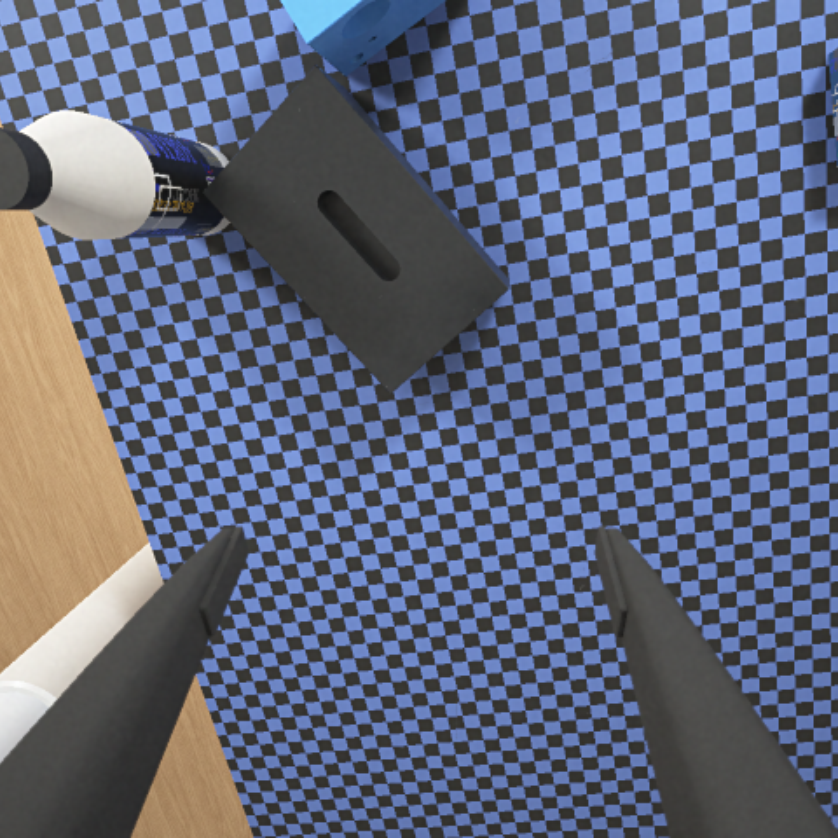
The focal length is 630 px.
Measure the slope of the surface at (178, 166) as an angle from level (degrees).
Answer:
90
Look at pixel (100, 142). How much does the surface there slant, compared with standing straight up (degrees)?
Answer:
24
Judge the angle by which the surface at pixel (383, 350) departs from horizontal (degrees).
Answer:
0
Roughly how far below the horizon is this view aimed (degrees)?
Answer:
71
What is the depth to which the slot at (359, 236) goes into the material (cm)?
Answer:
1.4
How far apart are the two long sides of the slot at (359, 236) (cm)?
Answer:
1.3
